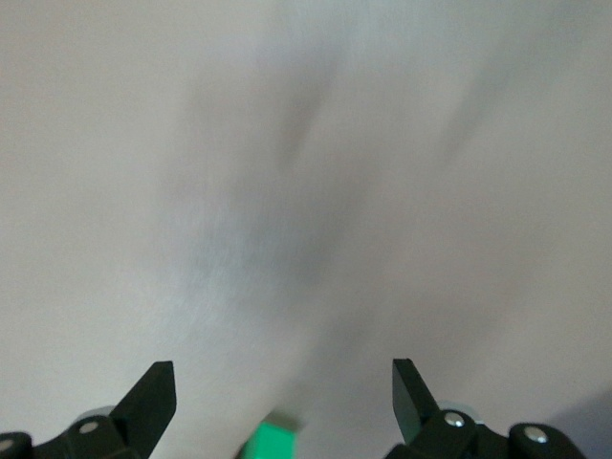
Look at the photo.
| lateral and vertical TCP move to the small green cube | left 0.020m / down 0.149m |
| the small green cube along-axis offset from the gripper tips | 0.151m |
